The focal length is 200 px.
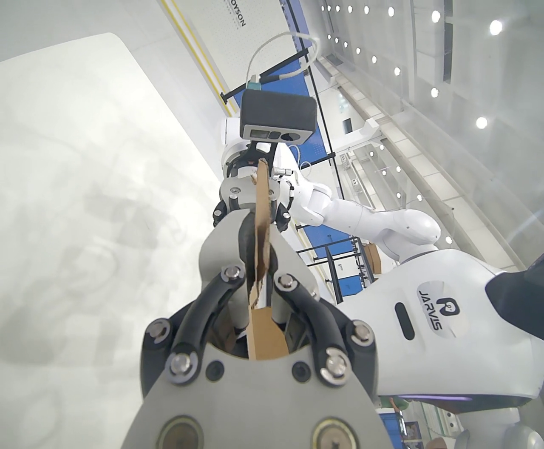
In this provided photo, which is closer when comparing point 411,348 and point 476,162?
point 411,348

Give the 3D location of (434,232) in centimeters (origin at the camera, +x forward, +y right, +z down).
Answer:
(47.9, 42.8, 1.1)

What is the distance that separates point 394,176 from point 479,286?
222.93 inches

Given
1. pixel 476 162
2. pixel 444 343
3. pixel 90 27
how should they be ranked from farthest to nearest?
pixel 476 162 → pixel 90 27 → pixel 444 343

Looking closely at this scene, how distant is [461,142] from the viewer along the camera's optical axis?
3.454 m

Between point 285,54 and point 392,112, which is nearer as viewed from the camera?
point 285,54

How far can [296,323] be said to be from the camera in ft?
0.268

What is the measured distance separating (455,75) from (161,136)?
4869 mm

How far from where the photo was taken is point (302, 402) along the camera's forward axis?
5.2cm

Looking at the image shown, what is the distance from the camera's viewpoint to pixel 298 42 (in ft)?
7.292

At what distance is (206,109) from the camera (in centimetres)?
221.4

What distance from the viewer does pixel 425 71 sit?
3.552 meters

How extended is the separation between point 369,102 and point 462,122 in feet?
8.814

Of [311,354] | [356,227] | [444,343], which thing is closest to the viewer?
[311,354]

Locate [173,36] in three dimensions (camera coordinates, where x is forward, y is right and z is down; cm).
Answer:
(194.9, -88.2, -195.5)

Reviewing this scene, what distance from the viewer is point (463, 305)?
0.324m

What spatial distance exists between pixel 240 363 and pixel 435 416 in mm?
5130

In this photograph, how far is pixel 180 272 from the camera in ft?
1.414

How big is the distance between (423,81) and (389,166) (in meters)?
1.892

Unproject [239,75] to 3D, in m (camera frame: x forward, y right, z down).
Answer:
(2.463, -0.259, -1.903)

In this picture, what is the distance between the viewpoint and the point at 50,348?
0.204m

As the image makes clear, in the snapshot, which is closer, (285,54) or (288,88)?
(285,54)

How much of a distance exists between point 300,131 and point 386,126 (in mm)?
6340
